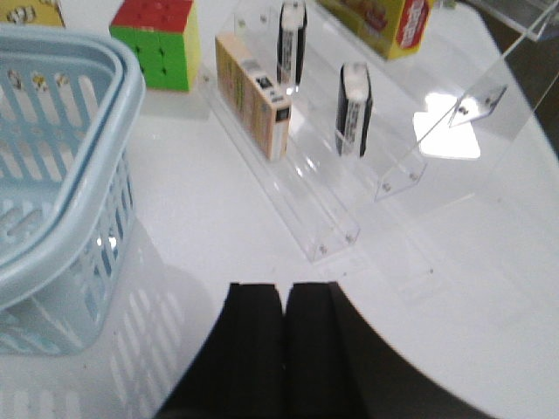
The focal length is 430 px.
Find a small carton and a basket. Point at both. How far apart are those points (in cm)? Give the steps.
Small carton: pixel (390, 25), depth ≈ 38.2 cm
Basket: pixel (72, 89), depth ≈ 35.1 cm
Offset in the image plane ≈ 27.3 cm
Depth offset = 38.2 - 35.1 = 3.1 cm
Distance = sqrt(offset in the image plane^2 + depth offset^2) = sqrt(27.3^2 + 3.1^2) = 27.5 cm
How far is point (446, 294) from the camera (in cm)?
42.0
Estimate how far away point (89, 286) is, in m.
0.314
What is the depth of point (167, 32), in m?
0.510
